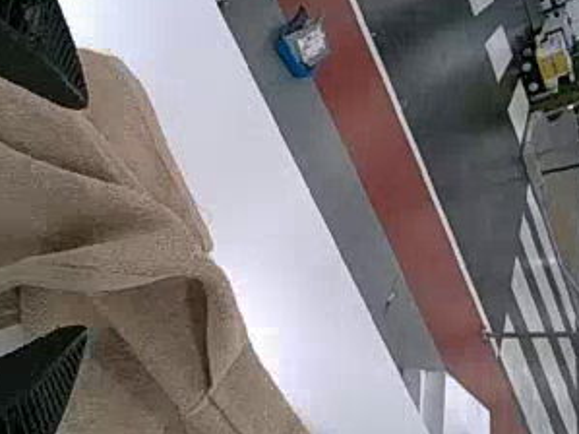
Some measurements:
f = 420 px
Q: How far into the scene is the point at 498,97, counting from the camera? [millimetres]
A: I'd say 5513 millimetres.
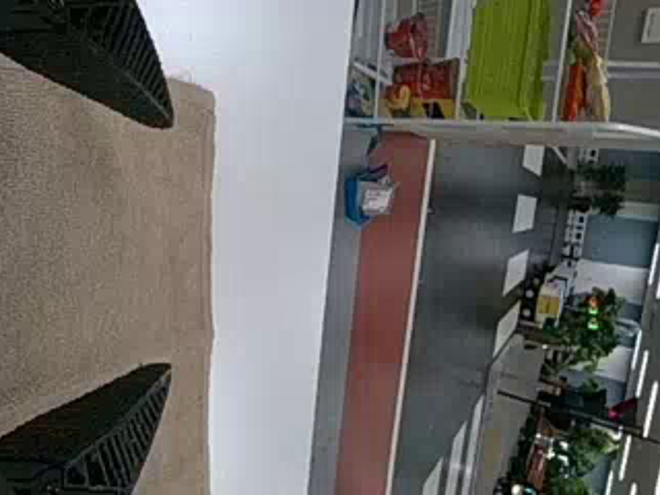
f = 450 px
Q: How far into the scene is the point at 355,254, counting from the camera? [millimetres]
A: I'd say 2290 millimetres.
